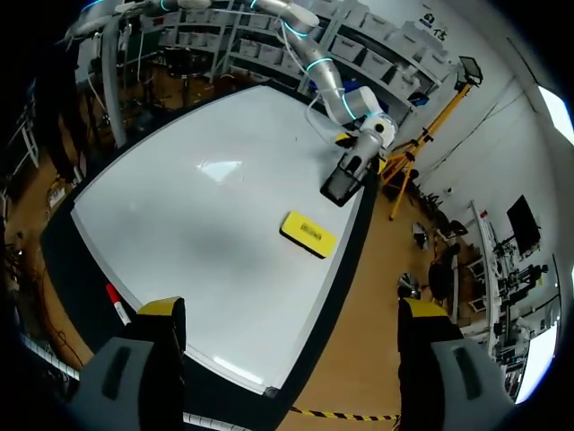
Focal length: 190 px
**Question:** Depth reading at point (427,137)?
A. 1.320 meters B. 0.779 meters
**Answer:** A.

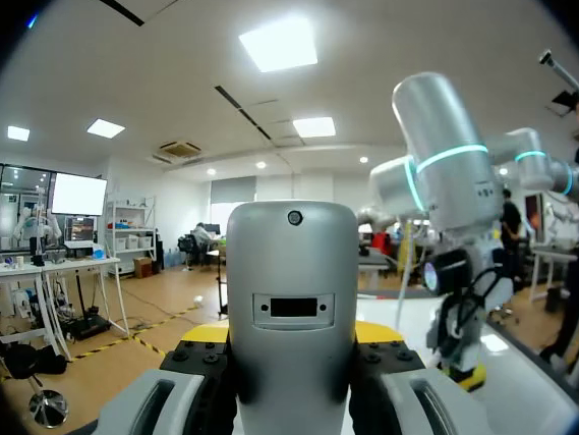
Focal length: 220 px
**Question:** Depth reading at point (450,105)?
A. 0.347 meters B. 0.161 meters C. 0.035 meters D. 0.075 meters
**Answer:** B.

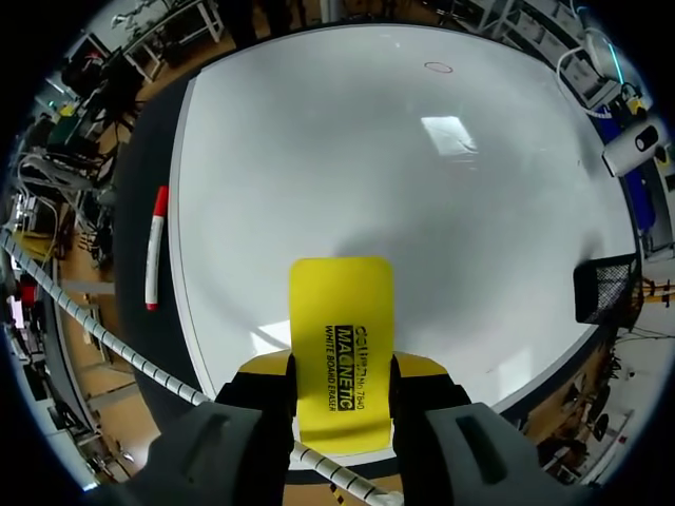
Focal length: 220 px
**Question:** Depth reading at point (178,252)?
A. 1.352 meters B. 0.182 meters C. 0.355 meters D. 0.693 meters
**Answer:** B.

